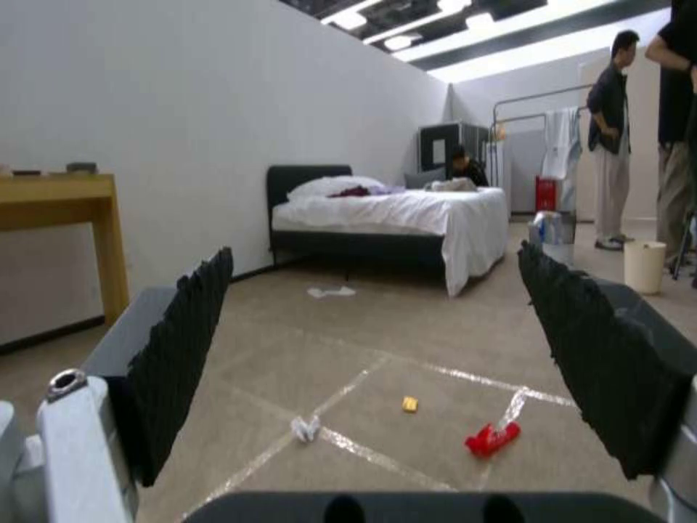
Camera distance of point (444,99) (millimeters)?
7026
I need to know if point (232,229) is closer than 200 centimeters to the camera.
no
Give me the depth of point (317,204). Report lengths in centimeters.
328.4
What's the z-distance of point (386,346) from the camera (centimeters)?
183.6
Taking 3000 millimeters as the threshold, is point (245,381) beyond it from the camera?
no
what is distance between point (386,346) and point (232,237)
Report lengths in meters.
1.983
